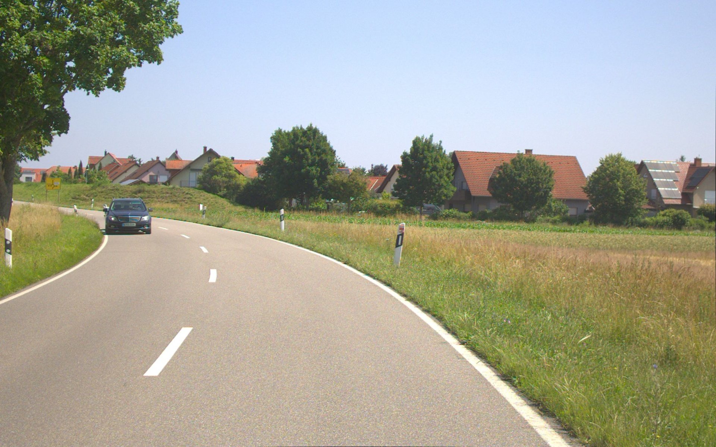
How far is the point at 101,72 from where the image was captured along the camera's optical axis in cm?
3708

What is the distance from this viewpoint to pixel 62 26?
135ft

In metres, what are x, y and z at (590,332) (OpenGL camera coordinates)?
(2.57, -1.24, -13.94)

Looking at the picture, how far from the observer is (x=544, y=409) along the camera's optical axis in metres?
9.30

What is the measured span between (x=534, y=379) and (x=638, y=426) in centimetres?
267

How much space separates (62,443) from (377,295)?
11673 mm

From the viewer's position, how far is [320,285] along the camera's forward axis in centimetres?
2161

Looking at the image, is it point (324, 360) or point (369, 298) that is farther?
point (369, 298)

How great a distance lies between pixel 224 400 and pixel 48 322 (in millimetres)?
6560

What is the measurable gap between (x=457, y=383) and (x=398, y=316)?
5.79m

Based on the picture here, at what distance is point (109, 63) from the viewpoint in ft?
119

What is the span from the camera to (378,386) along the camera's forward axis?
10.4m

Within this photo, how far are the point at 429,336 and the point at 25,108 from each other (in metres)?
26.7

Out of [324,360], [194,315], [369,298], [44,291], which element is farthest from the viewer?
[44,291]

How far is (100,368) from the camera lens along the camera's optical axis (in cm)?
1134

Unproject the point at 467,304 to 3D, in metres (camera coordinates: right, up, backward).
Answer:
(1.42, -1.07, -16.19)

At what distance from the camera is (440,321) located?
15.8 metres

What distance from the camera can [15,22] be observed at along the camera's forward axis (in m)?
36.2

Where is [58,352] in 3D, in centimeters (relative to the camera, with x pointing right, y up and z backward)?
(-292, -130, -1254)

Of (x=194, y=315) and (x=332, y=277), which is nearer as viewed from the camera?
(x=194, y=315)

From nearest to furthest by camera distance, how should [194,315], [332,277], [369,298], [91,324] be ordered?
1. [91,324]
2. [194,315]
3. [369,298]
4. [332,277]

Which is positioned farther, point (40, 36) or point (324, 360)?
point (40, 36)

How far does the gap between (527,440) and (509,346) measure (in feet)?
11.4
